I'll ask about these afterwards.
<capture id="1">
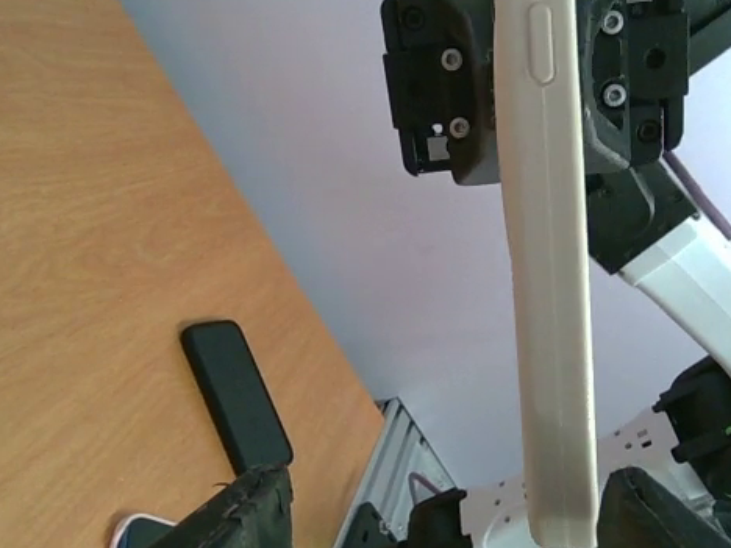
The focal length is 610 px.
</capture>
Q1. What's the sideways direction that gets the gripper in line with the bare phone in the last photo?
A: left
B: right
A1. A

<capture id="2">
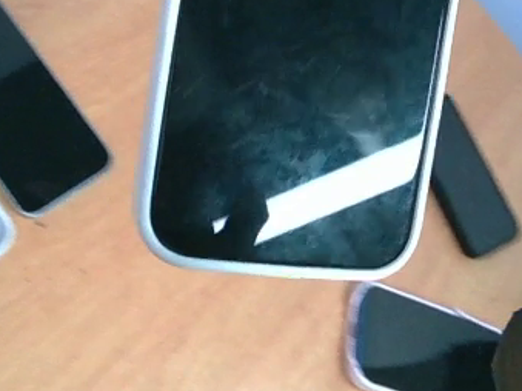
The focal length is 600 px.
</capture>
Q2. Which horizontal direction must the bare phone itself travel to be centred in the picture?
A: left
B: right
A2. B

